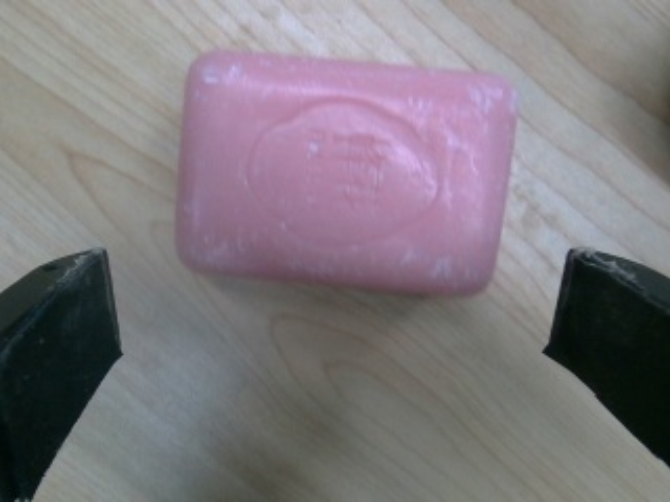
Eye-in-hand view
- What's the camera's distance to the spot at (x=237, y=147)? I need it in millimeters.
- I'd say 98 mm.
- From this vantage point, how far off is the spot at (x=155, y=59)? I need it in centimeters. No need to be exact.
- About 13 cm.
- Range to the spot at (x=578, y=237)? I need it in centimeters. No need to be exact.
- Somewhere near 13 cm.
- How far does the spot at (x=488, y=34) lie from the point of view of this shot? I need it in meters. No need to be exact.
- Maybe 0.13 m.
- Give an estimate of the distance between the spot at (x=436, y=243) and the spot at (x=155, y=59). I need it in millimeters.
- Looks like 95 mm.
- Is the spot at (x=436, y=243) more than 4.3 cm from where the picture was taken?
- Yes
